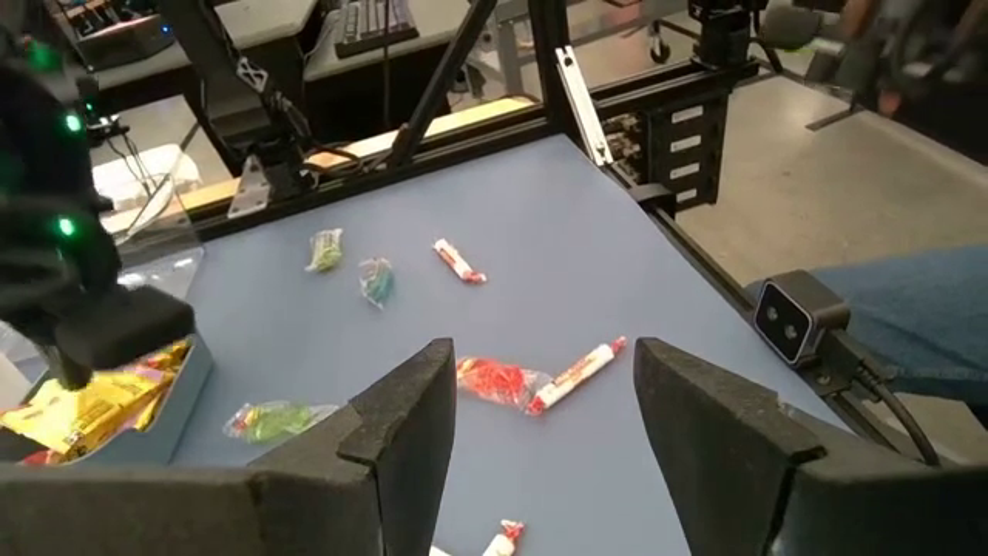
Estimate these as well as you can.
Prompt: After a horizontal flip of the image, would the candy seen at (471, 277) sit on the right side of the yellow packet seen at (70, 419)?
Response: no

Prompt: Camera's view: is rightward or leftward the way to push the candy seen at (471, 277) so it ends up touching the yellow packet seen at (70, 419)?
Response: leftward

